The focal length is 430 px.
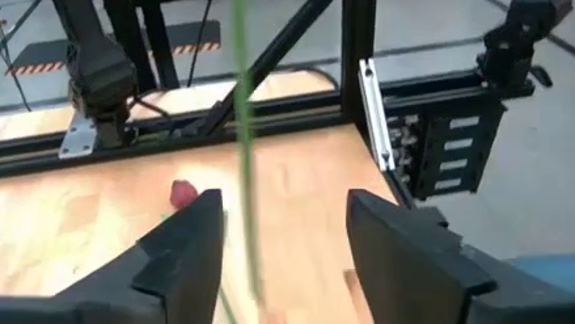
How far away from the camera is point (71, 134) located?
2.082 feet

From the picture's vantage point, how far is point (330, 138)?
636 mm

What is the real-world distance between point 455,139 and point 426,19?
8.687 feet

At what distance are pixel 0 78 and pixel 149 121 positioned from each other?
9.121ft

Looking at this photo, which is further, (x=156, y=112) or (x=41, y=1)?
(x=41, y=1)

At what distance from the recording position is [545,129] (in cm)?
203.2

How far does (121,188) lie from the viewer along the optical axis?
1.879ft

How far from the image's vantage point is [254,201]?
0.531 m

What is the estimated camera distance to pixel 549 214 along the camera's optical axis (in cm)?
165.0

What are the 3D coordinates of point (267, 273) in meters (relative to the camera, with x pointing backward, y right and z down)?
(-0.462, -0.023, 0.119)

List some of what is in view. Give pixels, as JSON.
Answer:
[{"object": "thin stem", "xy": [244, 126]}]

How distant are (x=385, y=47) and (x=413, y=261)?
284.0cm

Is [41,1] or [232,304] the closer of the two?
[232,304]

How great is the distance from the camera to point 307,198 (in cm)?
54.3

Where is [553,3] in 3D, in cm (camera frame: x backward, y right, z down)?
(-58.2, 34.9, -21.0)

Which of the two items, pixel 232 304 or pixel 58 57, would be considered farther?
pixel 58 57

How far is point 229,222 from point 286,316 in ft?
0.463

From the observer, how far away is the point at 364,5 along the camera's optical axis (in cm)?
54.2
